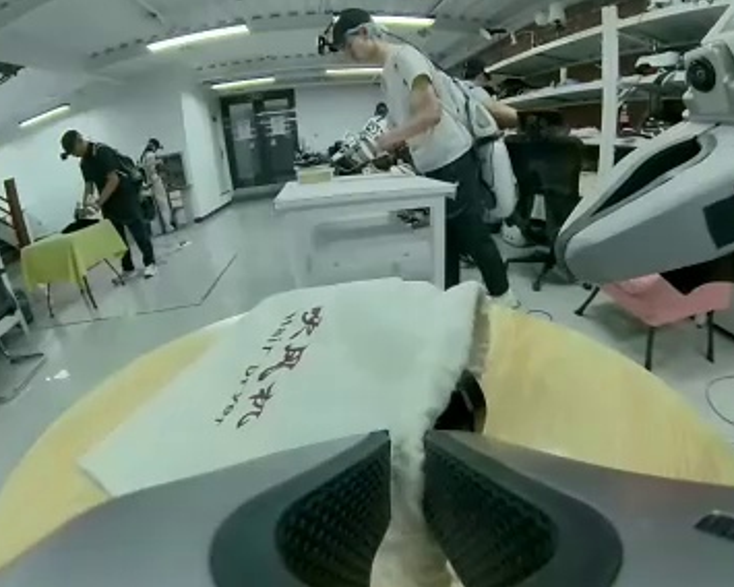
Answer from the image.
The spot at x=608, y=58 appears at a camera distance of 1.6 metres.
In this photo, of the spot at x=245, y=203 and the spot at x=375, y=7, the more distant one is the spot at x=245, y=203.
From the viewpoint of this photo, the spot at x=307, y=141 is 5.3 metres away.
